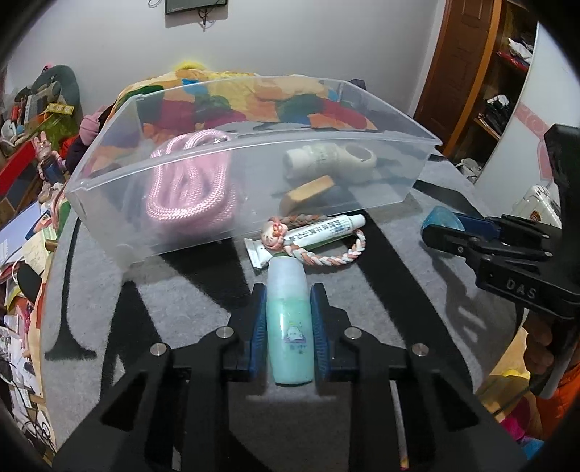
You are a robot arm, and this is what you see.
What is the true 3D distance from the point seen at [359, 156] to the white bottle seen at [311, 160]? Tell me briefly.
Around 3.4 centimeters, point to point.

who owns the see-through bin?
i can't tell who owns it from a photo.

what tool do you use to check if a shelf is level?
a spirit level

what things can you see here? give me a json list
["clear plastic bin", "pink coiled cord", "tan block", "braided loop", "mint green bottle", "black gripper", "striped cloth", "wooden door frame"]

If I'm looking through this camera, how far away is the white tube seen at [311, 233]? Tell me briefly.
Close to 14.2 centimeters.

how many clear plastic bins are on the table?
there's one clear plastic bin on the table.

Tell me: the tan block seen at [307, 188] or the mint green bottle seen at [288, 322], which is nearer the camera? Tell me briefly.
The mint green bottle is nearer the lens.

